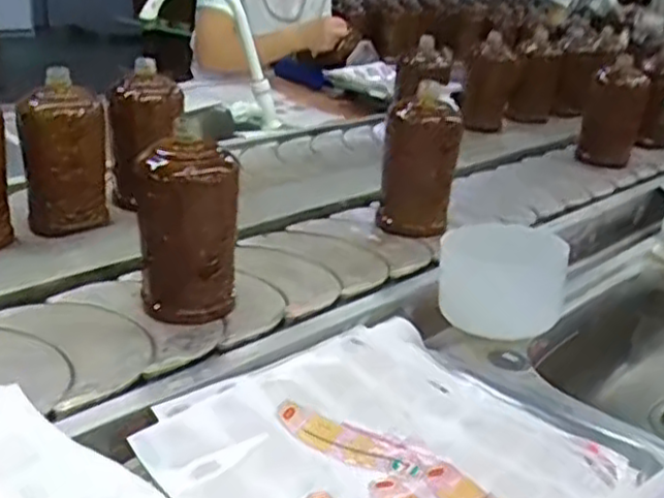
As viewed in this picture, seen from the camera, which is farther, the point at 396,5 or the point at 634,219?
the point at 396,5

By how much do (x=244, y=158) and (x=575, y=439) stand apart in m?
0.74

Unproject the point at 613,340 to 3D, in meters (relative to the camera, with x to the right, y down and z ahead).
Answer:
(0.377, 0.122, 1.025)

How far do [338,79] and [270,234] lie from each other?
93.7cm

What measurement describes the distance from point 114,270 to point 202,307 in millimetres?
129

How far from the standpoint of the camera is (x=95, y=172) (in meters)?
0.86

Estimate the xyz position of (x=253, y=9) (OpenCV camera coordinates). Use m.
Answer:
(-0.195, -0.594, 1.881)

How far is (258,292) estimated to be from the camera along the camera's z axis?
0.77 meters

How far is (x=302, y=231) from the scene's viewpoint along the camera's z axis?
3.060ft

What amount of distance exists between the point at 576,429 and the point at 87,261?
500mm

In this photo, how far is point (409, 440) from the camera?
0.59 meters

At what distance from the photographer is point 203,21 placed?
181.0 cm

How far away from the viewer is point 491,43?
5.318 feet

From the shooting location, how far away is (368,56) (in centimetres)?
185.0

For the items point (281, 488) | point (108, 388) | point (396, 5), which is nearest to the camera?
point (281, 488)

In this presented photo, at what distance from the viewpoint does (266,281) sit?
0.80 metres

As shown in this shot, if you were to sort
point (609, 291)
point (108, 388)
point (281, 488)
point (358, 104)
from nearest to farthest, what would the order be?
point (281, 488)
point (108, 388)
point (609, 291)
point (358, 104)

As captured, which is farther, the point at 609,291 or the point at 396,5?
the point at 396,5

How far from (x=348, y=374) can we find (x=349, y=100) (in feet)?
3.91

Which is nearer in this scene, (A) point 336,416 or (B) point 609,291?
(A) point 336,416

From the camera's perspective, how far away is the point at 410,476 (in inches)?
21.53

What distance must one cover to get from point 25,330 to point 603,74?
1.18 meters

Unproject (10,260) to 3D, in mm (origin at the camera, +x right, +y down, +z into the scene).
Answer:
(-330, 12, 771)
